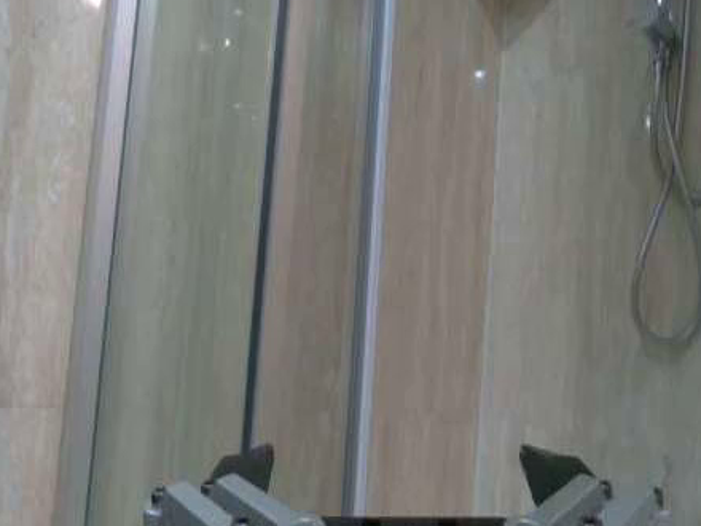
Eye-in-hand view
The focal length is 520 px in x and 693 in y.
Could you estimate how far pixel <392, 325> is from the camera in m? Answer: 1.017 meters.
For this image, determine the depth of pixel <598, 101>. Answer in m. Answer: 1.067 meters.
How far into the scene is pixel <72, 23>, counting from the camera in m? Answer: 0.679 meters.
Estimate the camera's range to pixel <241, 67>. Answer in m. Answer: 0.620 meters.
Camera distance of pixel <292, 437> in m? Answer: 0.867 meters.
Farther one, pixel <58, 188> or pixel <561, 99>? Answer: Pixel <561, 99>.
